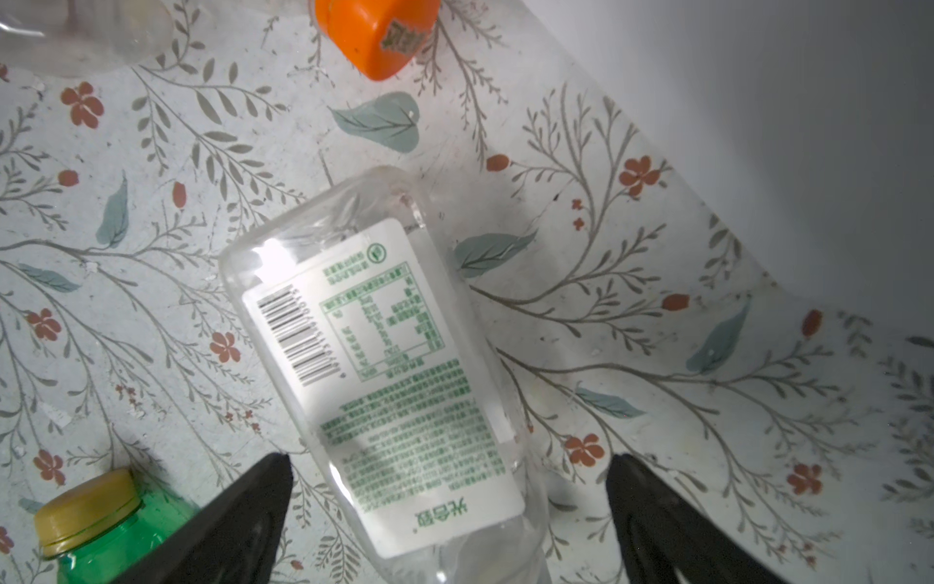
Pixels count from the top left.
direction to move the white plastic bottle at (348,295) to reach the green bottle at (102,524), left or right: left
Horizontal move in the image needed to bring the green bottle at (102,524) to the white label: right.
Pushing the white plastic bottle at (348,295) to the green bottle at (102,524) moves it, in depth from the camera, farther
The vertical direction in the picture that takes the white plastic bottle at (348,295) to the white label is down.
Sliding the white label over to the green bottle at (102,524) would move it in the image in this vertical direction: down.
